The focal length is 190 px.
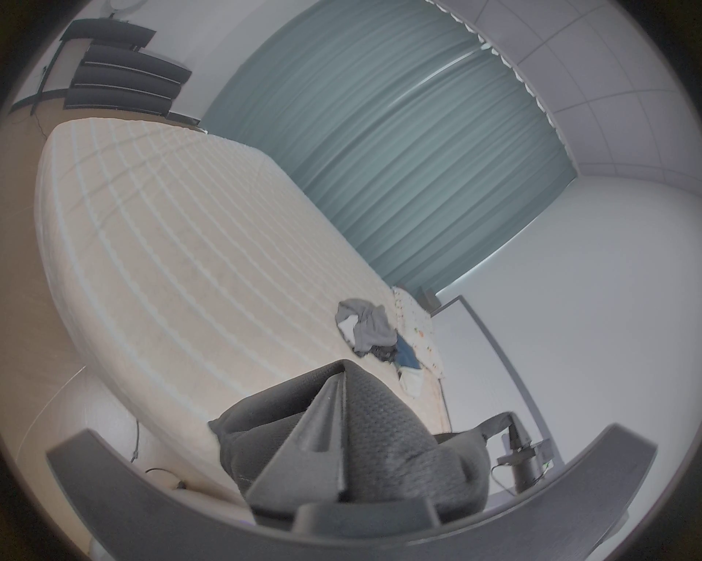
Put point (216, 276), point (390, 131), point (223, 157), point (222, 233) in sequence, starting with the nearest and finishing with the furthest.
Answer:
point (216, 276), point (222, 233), point (223, 157), point (390, 131)

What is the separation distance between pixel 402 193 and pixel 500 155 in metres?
1.05

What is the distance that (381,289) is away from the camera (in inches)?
54.40

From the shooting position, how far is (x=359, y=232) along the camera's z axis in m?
1.76

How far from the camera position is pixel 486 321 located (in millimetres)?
1132

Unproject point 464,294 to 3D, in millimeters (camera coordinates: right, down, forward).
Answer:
(1016, 133, 1525)

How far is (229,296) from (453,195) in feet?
5.99

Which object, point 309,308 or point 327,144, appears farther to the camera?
point 327,144

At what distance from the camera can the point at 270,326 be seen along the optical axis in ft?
1.43

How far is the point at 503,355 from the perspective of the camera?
2.799 feet

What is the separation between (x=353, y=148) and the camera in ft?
4.84

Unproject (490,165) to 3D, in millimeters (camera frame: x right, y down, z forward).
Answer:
(1287, -1050, 1321)

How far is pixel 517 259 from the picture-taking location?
4.245ft

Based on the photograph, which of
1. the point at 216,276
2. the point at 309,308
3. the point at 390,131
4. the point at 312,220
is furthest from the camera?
the point at 390,131

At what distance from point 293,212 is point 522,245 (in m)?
1.92

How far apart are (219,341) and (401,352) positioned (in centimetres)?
68.1

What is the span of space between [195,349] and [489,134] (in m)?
2.31

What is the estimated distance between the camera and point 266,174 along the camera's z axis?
40.25 inches

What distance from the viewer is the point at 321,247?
988 millimetres

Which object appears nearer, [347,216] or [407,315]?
[407,315]

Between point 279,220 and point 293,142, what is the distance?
1.26 m

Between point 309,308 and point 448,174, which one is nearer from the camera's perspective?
point 309,308

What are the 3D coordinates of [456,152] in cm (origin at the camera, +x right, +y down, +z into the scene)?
(94.3, -112.5, 134.1)
